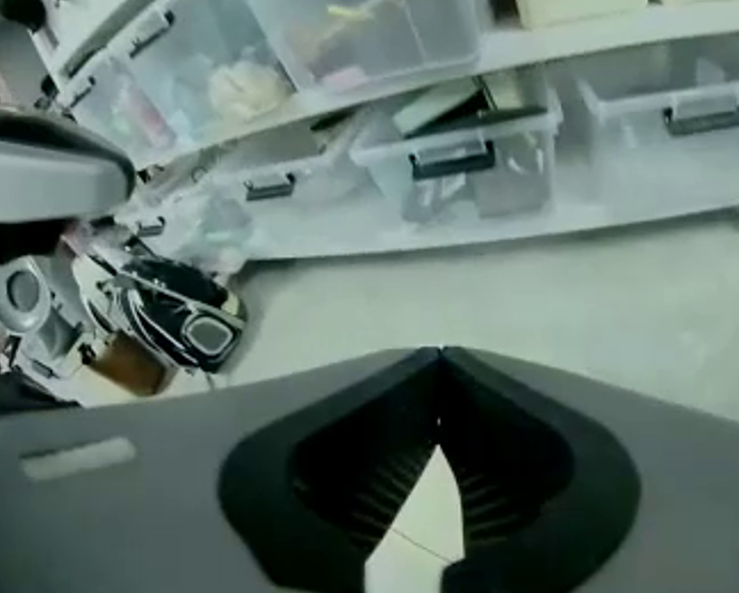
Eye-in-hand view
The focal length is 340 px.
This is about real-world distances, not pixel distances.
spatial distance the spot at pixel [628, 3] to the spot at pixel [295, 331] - 121.9 centimeters
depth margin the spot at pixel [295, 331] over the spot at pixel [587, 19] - 81.2 centimeters
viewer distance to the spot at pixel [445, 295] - 98.3 centimeters
